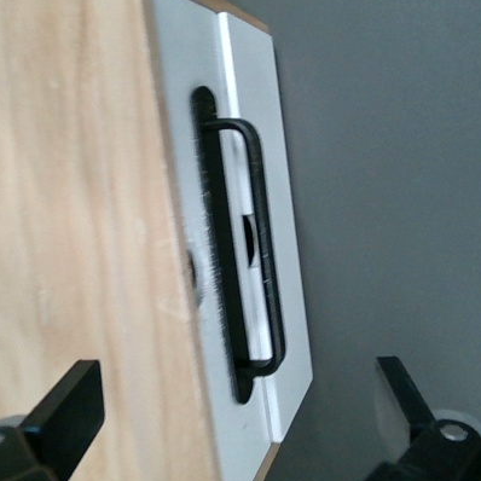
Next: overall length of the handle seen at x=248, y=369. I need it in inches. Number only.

6.6

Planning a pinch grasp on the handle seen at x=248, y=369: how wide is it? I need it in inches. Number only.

1.4

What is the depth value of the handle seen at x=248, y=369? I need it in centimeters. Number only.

31.0

